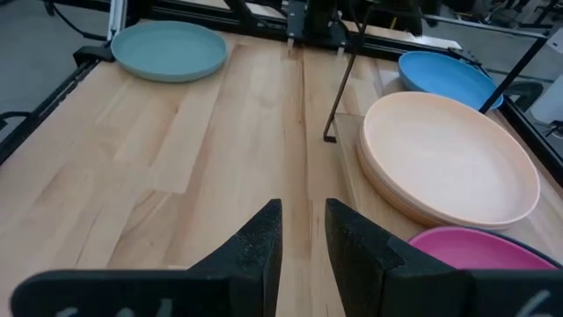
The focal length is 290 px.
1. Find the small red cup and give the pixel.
not visible
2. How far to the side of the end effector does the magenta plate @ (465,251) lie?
14.7 cm to the right
